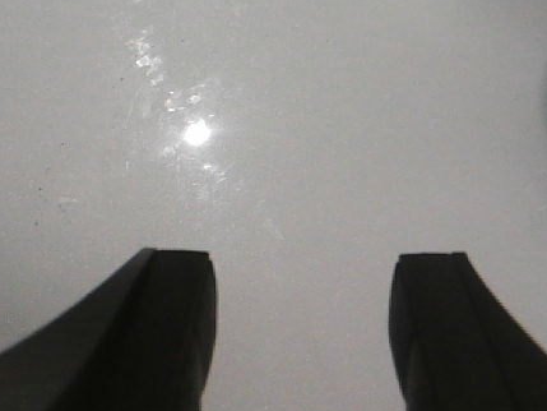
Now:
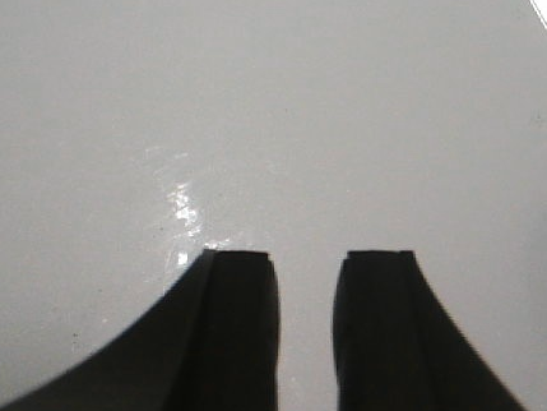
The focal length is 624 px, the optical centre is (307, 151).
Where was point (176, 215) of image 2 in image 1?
[136, 63]
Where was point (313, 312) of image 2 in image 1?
[287, 154]
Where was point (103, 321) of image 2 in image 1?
[69, 174]
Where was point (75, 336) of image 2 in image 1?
[41, 190]
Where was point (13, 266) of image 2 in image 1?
out of view
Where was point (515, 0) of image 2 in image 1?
out of view
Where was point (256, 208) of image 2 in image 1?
[223, 53]
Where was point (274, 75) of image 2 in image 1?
out of view
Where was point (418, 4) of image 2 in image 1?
out of view
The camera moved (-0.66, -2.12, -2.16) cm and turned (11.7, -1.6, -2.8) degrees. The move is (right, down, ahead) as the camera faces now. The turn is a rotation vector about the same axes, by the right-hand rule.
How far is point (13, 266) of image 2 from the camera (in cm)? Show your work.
In image 1: out of view, so can't triangulate
Estimated depth ≈ 39.6 cm
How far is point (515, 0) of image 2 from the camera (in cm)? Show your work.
In image 1: out of view, so can't triangulate
Estimated depth ≈ 56.0 cm
